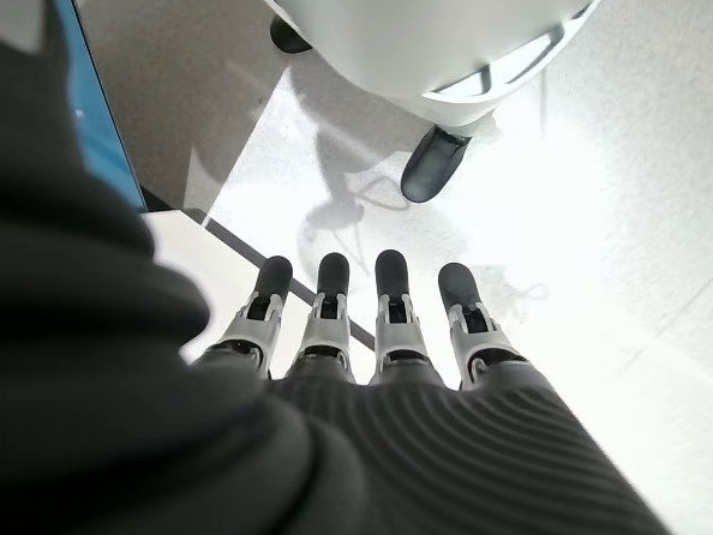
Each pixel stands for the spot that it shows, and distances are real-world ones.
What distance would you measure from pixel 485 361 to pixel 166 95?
71.7 centimetres

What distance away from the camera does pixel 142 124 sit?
2.081 feet

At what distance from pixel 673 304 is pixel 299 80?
0.648m

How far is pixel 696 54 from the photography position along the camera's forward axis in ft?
1.550

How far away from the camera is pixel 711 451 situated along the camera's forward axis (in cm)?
56.9

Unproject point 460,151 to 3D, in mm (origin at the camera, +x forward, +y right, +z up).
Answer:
(520, 146, 164)

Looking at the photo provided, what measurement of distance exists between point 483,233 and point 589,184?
15.3 centimetres

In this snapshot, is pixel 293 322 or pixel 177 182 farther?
pixel 177 182

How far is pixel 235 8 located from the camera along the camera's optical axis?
565 millimetres

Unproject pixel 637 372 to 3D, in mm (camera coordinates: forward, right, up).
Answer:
(567, 425, -159)

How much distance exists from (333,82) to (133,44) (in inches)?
14.59

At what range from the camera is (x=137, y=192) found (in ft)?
1.468

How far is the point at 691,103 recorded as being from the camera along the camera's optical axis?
1.590ft

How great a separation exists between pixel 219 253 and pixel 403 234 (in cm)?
29.0

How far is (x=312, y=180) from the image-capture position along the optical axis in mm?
598

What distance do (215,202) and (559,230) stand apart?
563 mm

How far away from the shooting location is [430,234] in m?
0.583

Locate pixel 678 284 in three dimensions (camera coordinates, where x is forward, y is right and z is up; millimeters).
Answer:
(532, 454, -25)

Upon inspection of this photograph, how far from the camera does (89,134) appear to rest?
1.138ft
